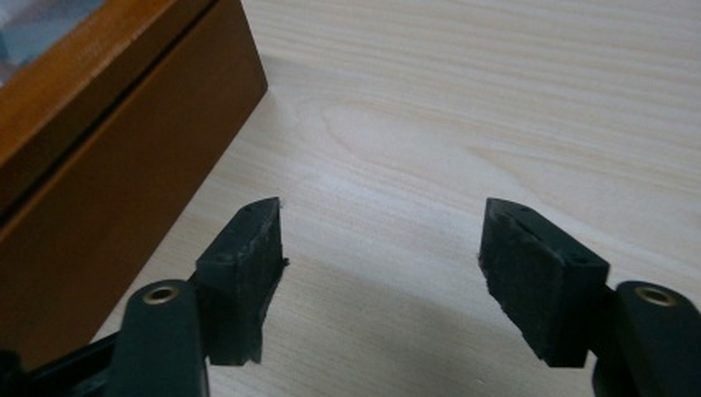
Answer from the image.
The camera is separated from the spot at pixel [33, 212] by 9 cm.
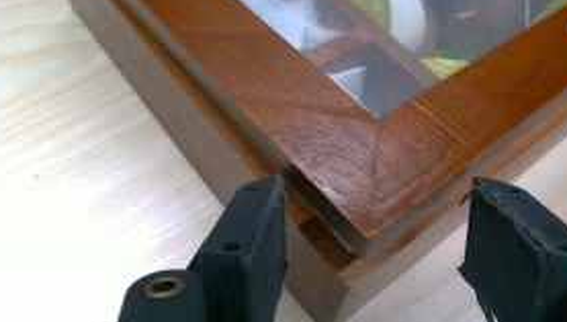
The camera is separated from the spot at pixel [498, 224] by 8 cm.
